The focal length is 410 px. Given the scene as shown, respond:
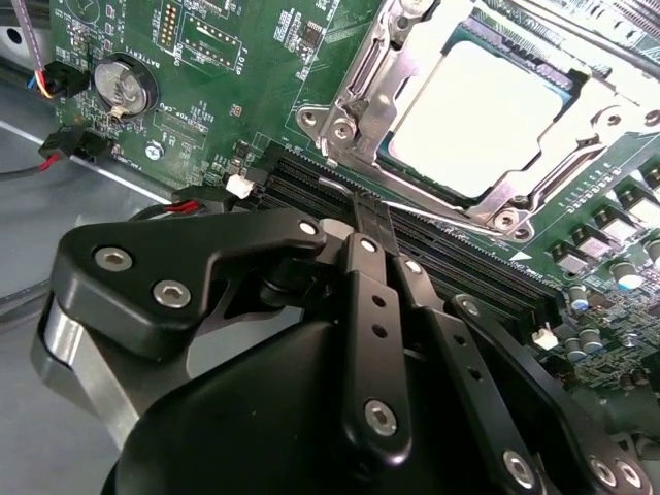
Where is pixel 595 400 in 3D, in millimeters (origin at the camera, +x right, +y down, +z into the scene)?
(144, 84, 218)

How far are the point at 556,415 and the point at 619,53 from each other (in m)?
0.099

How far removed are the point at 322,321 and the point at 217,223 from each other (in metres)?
0.034

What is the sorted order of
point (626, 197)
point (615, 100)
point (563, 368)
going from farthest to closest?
point (563, 368) → point (626, 197) → point (615, 100)

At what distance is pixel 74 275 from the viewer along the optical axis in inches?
2.70

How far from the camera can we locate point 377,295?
97 mm

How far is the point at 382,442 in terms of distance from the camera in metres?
0.062

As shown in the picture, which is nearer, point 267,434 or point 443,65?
point 267,434

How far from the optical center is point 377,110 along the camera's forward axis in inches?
5.21

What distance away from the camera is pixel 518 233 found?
0.535 feet

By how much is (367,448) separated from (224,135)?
0.429ft

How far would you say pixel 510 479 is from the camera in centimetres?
6.4

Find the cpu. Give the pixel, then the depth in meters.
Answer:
(476, 118), 0.127 meters

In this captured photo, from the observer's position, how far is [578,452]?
8.0cm

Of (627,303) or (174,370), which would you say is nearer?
(174,370)

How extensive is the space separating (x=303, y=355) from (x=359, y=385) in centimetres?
1.4

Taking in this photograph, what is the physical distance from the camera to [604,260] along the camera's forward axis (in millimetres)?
161

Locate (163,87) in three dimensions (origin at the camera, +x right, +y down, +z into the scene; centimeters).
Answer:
(-6.1, -5.9, 15.0)
